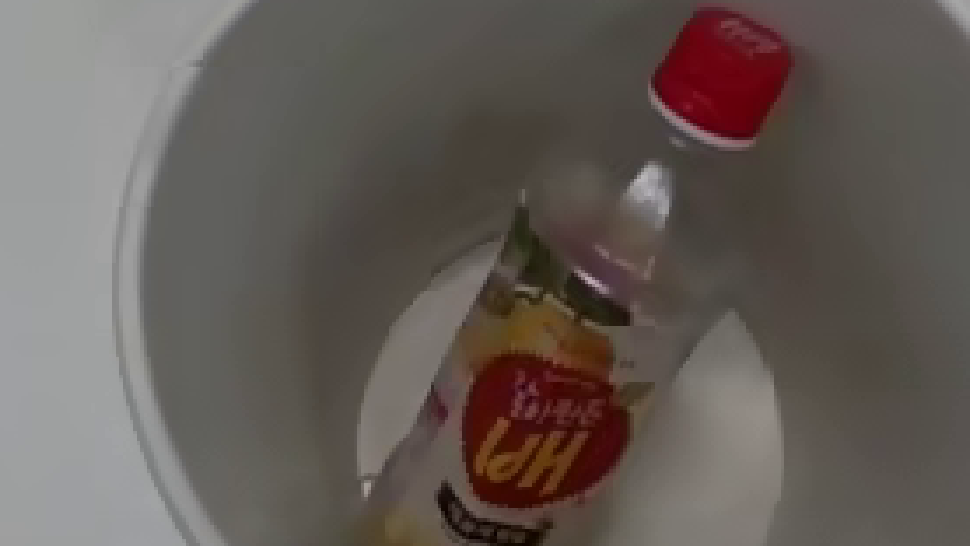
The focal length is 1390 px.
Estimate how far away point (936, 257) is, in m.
0.352
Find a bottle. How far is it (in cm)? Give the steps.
Pixel: (593, 288)
Edges: (496, 270), (676, 362)
Apparent size = √((676 − 496)² + (362 − 270)²) = 202 px
Real size ≈ 5.6 cm
Depth = focal length × real size / apparent size = 1390 × 5.6 / 202 = 38.5 cm
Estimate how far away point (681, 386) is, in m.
0.495
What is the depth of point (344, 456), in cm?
46.4
